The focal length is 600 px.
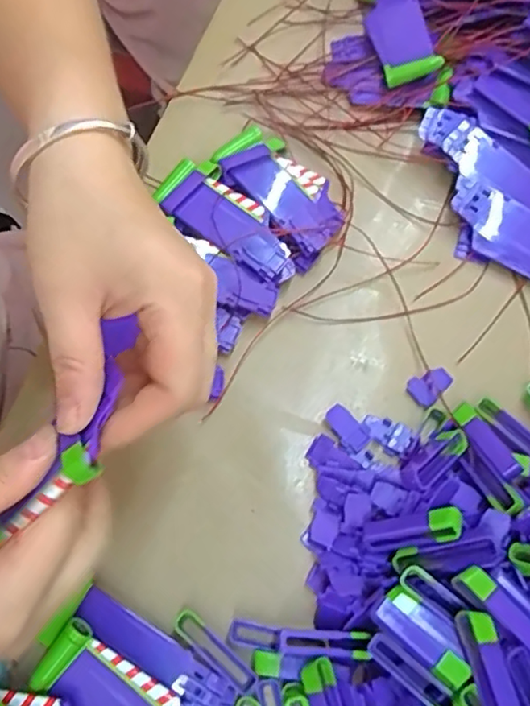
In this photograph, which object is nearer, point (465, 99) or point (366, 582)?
point (366, 582)

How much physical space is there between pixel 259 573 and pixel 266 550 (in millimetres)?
12

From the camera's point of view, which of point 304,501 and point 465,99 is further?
point 465,99

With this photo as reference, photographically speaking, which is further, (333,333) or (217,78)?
(217,78)

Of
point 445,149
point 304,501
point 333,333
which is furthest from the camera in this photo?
point 445,149

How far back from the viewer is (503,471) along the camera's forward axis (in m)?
0.311

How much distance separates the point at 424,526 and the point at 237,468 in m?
0.100

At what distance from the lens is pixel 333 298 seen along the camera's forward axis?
37.5 cm

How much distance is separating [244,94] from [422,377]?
0.795 feet

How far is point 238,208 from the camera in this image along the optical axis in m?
0.371

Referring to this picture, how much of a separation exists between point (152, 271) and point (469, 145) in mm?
267

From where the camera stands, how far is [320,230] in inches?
14.92

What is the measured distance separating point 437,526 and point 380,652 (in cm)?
6.3

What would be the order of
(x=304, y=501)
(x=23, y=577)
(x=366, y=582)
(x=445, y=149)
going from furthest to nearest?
(x=445, y=149) → (x=304, y=501) → (x=366, y=582) → (x=23, y=577)

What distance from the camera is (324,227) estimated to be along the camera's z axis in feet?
1.249

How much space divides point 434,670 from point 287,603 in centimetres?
7.4

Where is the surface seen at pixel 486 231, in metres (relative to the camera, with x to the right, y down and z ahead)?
(0.135, -0.075, 0.389)

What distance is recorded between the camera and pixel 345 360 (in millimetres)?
362

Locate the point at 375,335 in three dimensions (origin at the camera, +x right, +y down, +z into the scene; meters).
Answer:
(0.065, -0.010, 0.369)

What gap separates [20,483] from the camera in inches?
8.74

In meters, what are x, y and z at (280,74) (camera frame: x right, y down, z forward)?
(0.010, -0.205, 0.449)

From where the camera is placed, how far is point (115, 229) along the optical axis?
0.225 metres

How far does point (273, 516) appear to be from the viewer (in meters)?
0.323
